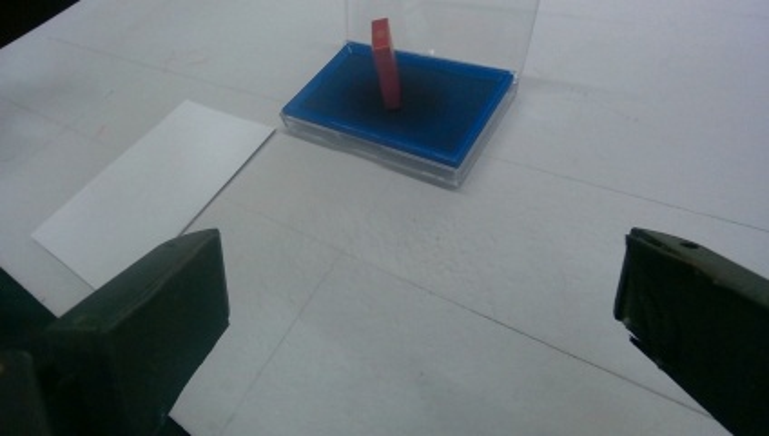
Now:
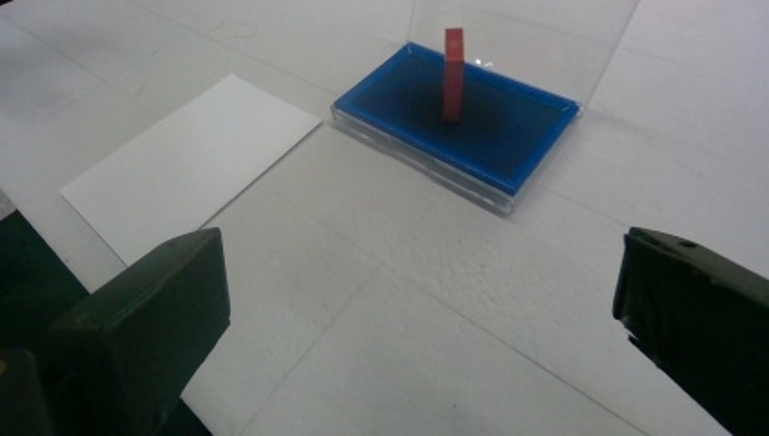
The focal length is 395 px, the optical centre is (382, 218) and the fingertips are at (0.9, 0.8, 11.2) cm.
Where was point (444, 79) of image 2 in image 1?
[376, 68]
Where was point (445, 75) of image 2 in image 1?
[376, 65]
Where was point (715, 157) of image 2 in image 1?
[650, 102]
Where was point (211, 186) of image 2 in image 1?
[175, 207]
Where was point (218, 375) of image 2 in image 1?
[196, 381]
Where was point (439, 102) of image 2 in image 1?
[380, 92]
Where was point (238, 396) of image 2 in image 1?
[217, 399]
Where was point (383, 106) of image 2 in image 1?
[332, 106]
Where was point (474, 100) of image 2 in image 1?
[413, 85]
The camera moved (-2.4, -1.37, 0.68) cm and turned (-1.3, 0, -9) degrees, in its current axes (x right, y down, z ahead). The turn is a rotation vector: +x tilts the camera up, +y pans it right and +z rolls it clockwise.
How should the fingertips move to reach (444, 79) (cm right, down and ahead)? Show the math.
Match in image 1: (376, 68)
Lens distortion: small
Without the rotation = (376, 68) rotated by (1.3, 0, 9) degrees = (400, 59)
Disparity in x = 400 − 444 = -44 px
Pixels from centre = 400 − 382 = 18 px
Depth = (focal length × move right − pixels from centre × move ahead) ÷ disparity = (395 × (-2.4) − 18 × 0.68) ÷ (-44) = (-948 − 12.24) ÷ (-44) = -960.24 ÷ (-44) = 21.8 cm
Right of the camera = (x − centre x) × depth ÷ focal length = (444 − 382) × 21.8 ÷ 395 = 3.4 cm
Down from the camera = (y − centre y) × depth ÷ focal length = (79 − 218) × 21.8 ÷ 395 = -7.7 cm
From the fingertips = (right, down, depth) − fingertips = (3.4, -7.7, 21.8) − (0.9, 0.8, 11.2) = (2.5, -8.5, 10.6) cm
Between the fingers? no
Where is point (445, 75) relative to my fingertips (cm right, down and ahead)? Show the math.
Match in image 1: (376, 65)
Lens distortion: small
Without the rotation = (376, 65) rotated by (1.3, 0, 9) degrees = (401, 56)
Disparity in x = 401 − 445 = -44 px
Pixels from centre = 401 − 382 = 19 px
Depth = (focal length × move right − pixels from centre × move ahead) ÷ disparity = (395 × (-2.4) − 19 × 0.68) ÷ (-44) = (-948 − 12.92) ÷ (-44) = -960.92 ÷ (-44) = 21.8 cm
Right of the camera = (x − centre x) × depth ÷ focal length = (445 − 382) × 21.8 ÷ 395 = 3.5 cm
Down from the camera = (y − centre y) × depth ÷ focal length = (75 − 218) × 21.8 ÷ 395 = -7.9 cm
From the fingertips = (right, down, depth) − fingertips = (3.5, -7.9, 21.8) − (0.9, 0.8, 11.2) = (2.6, -8.7, 10.6) cm
Between the fingers? no
